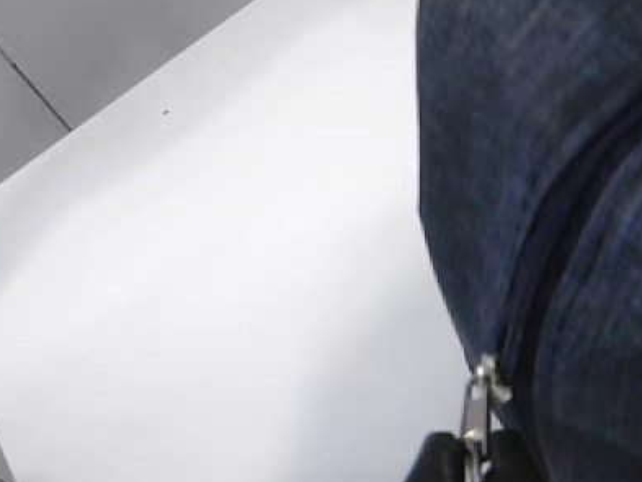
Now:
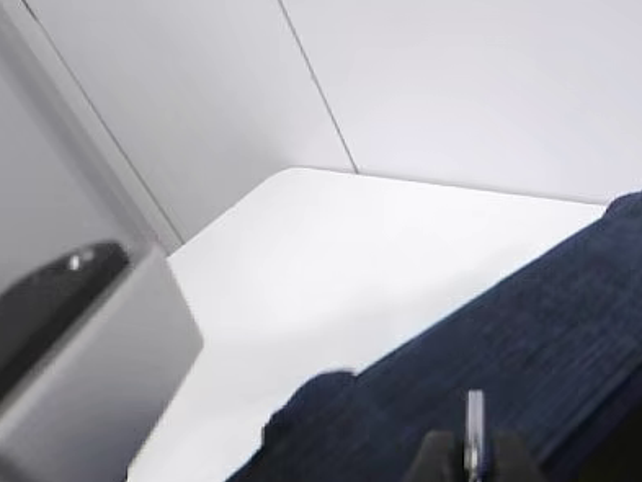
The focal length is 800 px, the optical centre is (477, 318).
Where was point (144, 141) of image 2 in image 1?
out of view
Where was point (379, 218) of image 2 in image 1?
out of view
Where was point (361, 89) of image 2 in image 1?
out of view
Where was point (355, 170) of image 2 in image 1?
out of view
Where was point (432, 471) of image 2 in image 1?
on the gripper
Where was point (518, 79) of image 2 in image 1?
out of view
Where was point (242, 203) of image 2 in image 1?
out of view
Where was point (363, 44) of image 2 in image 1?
out of view
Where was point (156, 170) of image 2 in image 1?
out of view
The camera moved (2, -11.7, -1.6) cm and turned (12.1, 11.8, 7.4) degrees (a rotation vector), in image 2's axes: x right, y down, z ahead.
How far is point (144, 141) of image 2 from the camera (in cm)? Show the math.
Match in image 1: out of view, so can't triangulate
Depth ≈ 100.3 cm
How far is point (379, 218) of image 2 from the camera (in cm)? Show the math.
Match in image 1: out of view, so can't triangulate
Depth ≈ 70.3 cm
